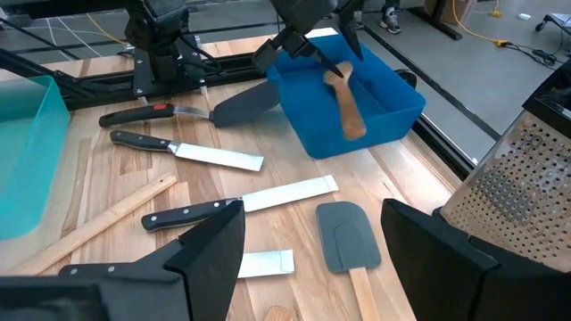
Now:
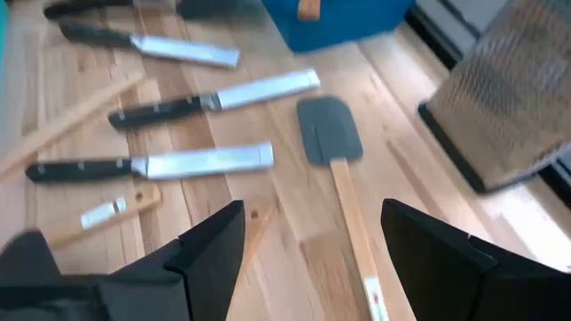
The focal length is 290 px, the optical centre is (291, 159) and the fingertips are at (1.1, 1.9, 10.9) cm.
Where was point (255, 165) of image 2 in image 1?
[276, 272]
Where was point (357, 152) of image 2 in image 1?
[375, 259]
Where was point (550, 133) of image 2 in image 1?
out of view
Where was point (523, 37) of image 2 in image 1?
[527, 149]
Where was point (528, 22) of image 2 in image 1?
[531, 137]
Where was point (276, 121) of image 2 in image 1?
[296, 225]
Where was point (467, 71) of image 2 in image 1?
[478, 180]
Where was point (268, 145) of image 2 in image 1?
[289, 252]
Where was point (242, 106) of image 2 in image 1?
[265, 210]
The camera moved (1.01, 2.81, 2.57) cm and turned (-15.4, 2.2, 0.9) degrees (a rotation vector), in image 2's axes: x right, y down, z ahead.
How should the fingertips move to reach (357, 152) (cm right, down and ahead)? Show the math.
In image 1: (375, 259)
Lens distortion: small
Without the rotation = (375, 259) rotated by (15.4, -2.2, -0.9) degrees = (360, 176)
Shift in y = 176 - 152 = 24 px
Pixels from centre = 176 - 159 = 17 px
Depth = (focal length · move down - pixels from centre · move ahead) / shift = (290 · 2.81 - 17 · 2.57) / 24 = (814.9 - 43.69) / 24 = 771.21 / 24 = 32.1 cm
Right of the camera = (x - centre x) · depth / focal length = (357 - 291) · 32.1 / 290 = 7.3 cm
Down from the camera = (y - centre y) · depth / focal length = (152 - 159) · 32.1 / 290 = -0.8 cm
From the fingertips = (right, down, depth) - fingertips = (7.3, -0.8, 32.1) - (1.1, 1.9, 10.9) = (6.2, -2.7, 21.2) cm
Between the fingers? no
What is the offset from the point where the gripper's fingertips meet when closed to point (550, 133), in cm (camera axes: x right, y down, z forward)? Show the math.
In image 1: out of view, so can't triangulate
Depth ≈ 22.8 cm
Right of the camera ≈ 20.6 cm
Down from the camera ≈ -2.1 cm
From the fingertips = (right, down, depth) - fingertips = (20.6, -2.1, 22.8) - (1.1, 1.9, 10.9) = (19.5, -4.0, 11.9) cm
Between the fingers? no
